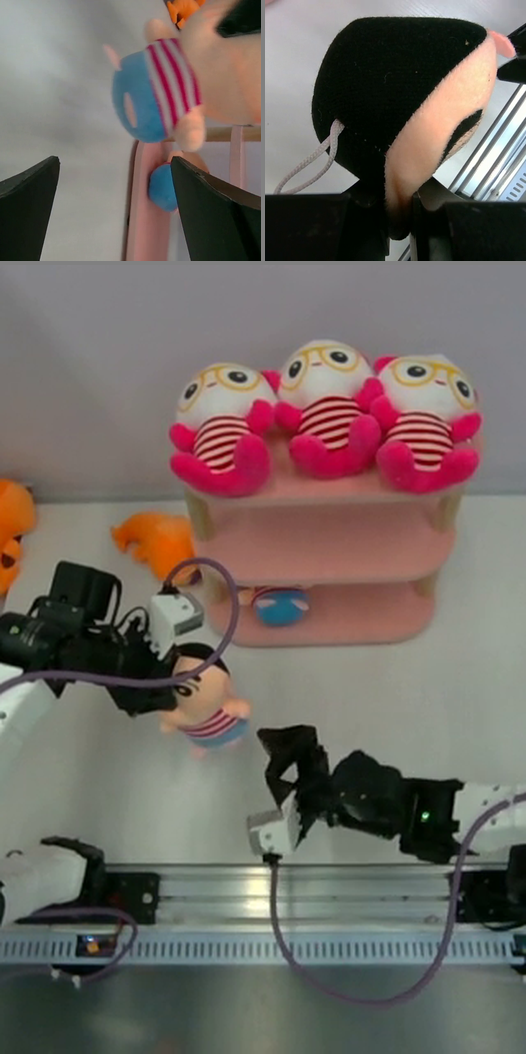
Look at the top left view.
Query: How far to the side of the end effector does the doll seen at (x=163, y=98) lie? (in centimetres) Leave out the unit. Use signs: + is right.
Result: 3.9
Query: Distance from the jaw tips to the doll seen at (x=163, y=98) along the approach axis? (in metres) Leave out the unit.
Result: 0.052
